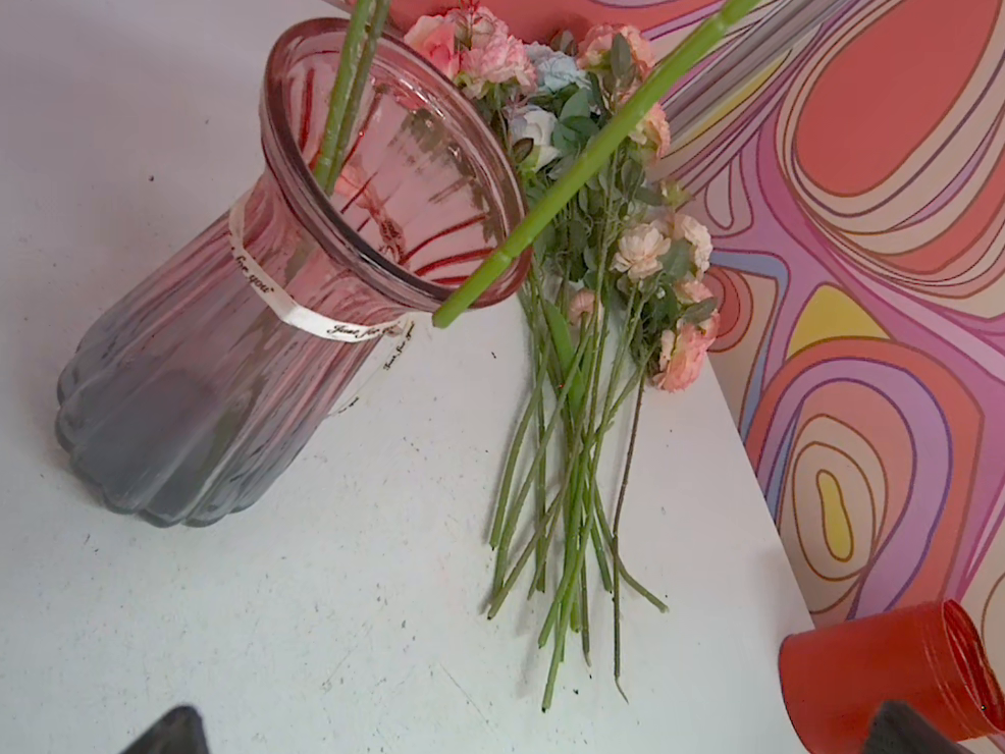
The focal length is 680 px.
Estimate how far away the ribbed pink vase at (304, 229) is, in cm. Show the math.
True span ≈ 21.8 cm
Edge pixels: (75, 471), (447, 80)
Apparent span = √((447 − 75)² + (471 − 80)²) = 540 px
Depth = focal length × true span / apparent span = 680 × 21.8 / 540 = 27.5 cm
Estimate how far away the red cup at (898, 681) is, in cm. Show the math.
True span ≈ 17.8 cm
Edge pixels: (786, 707), (986, 662)
Apparent span = √((986 − 786)² + (707 − 662)²) = 205 px
Depth = focal length × true span / apparent span = 680 × 17.8 / 205 = 59.0 cm
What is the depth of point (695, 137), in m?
0.930
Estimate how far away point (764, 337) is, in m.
0.846
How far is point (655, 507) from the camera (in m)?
0.610
